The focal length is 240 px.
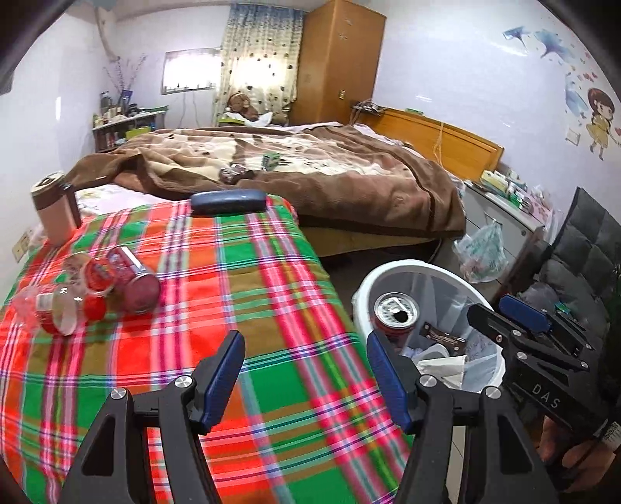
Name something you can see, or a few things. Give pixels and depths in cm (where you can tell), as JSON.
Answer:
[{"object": "red can", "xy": [395, 315], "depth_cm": 23.6}, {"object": "tumbler", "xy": [54, 209]}, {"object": "blue case", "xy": [228, 201], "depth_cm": 40.3}, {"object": "plaid cloth", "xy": [217, 294], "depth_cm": 26.0}]

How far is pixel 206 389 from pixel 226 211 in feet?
1.260

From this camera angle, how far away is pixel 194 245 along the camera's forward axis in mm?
324

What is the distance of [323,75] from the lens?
1.564 m

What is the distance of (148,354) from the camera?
0.186m

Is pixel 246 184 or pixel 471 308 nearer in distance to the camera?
pixel 471 308

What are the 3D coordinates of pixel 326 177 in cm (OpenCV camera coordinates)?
(6.4, -31.7, 75.5)

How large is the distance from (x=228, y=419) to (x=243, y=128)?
182.3cm

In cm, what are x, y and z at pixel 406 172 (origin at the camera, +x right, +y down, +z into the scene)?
(45.5, -46.1, 96.8)

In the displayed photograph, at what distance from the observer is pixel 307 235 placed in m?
0.747

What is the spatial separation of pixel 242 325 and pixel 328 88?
2.205 m

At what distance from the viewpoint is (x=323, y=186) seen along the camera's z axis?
27.96 inches

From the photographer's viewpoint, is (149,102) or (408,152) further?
(149,102)

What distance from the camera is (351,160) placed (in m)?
1.152

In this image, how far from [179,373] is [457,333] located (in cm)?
41.8

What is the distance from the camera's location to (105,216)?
1.166 ft

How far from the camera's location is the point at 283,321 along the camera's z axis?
0.247 meters

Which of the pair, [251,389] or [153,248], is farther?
[153,248]
